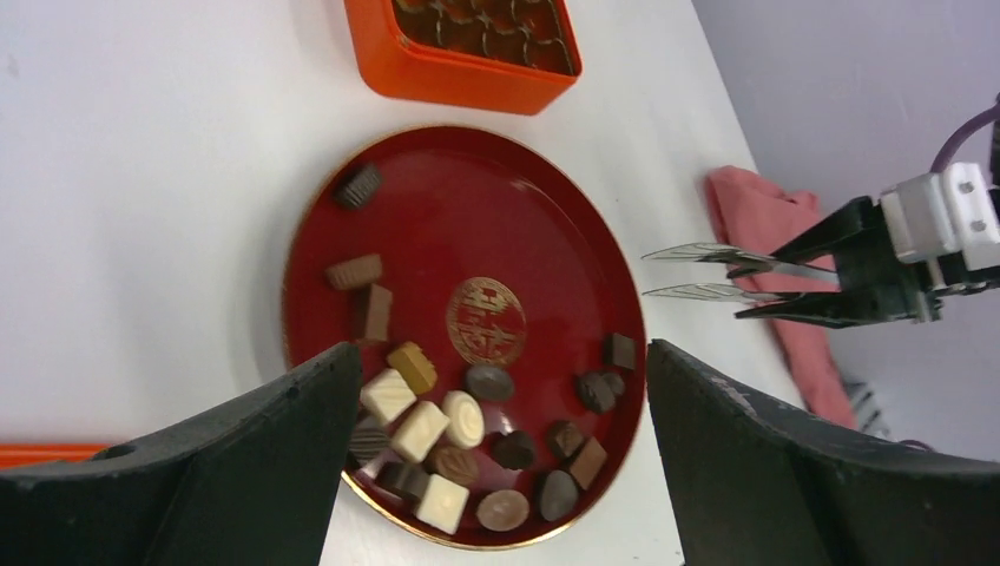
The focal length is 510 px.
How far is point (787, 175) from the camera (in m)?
0.780
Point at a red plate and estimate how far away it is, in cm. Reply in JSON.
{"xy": [477, 221], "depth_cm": 40.1}
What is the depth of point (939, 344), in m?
0.682
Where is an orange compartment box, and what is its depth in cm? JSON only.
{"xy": [410, 70], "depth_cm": 36.2}
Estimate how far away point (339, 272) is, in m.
0.305
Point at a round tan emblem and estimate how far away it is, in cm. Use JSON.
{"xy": [487, 323], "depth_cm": 37.9}
